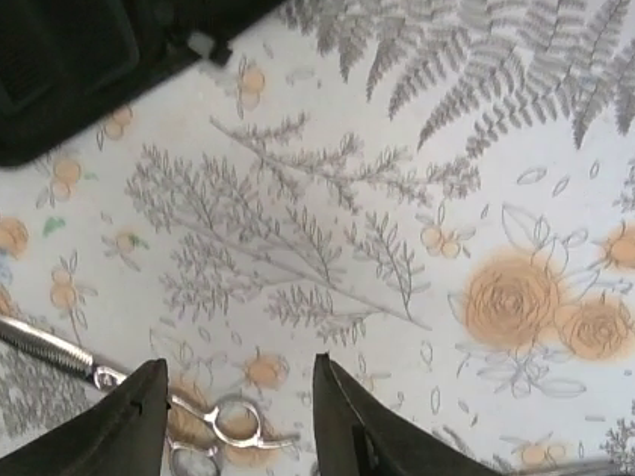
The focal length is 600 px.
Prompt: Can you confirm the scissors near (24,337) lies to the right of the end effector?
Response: no

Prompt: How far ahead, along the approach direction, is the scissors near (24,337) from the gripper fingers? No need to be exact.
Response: approx. 0.09 meters

